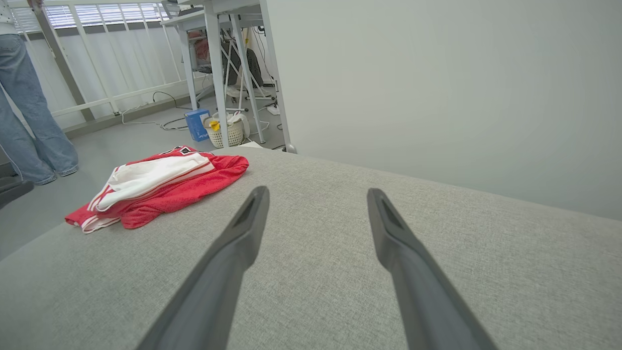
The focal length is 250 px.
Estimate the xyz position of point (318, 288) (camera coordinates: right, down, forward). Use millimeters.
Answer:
(6, 96, 209)

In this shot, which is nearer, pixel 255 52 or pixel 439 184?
pixel 439 184

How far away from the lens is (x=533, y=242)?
0.23m

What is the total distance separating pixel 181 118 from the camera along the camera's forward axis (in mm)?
2135

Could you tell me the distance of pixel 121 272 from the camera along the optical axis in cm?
26.1

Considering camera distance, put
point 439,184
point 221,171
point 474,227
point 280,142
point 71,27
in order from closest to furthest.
point 474,227
point 439,184
point 221,171
point 280,142
point 71,27

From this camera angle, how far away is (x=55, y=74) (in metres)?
1.90

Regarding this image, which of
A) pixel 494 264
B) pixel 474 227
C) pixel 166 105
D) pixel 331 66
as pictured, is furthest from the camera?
pixel 166 105

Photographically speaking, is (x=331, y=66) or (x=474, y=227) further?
(x=331, y=66)

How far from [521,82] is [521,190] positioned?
7.66 inches

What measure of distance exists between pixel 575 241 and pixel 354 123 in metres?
0.45

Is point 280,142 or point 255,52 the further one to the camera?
point 255,52

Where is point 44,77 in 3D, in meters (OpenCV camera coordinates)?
(-2.146, -0.790, 1.843)

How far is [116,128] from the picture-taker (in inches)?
87.45

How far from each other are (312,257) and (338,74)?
0.47m

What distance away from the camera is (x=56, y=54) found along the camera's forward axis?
1.83 meters

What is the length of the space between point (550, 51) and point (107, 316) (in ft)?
2.05

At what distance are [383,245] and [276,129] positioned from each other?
5.032 ft

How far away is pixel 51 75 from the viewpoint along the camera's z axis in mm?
1881

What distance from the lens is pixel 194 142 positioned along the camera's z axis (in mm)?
1567

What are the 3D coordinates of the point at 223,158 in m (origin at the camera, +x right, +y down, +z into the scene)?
(-0.142, -0.027, 0.395)

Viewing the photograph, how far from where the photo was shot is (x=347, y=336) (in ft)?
0.57

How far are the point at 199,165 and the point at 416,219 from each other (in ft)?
0.99
